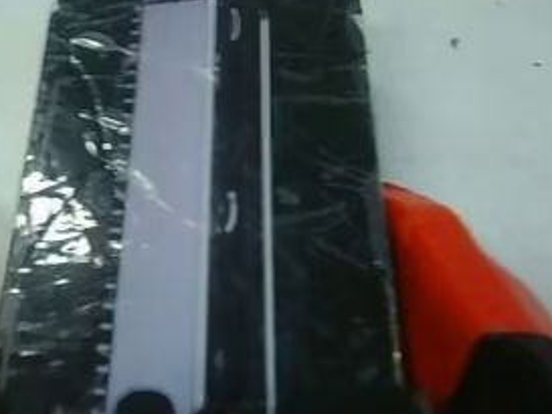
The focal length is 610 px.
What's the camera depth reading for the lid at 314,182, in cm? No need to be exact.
About 9 cm
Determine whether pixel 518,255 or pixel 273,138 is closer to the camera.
Pixel 273,138
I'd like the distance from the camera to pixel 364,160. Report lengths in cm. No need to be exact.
About 10 cm
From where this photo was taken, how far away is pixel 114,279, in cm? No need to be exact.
About 8 cm
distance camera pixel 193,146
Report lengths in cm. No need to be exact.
About 9 cm
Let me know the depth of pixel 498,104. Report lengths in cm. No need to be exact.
About 14 cm
